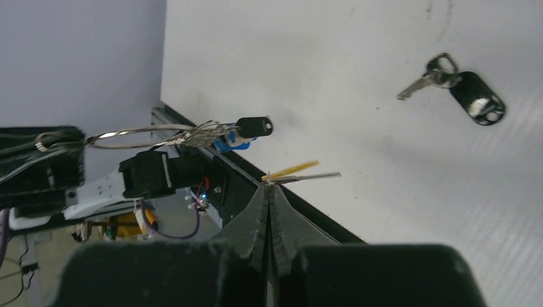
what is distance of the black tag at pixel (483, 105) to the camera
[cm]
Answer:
Roughly 21.2 centimeters
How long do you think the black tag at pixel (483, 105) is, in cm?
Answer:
Roughly 4.2 centimeters
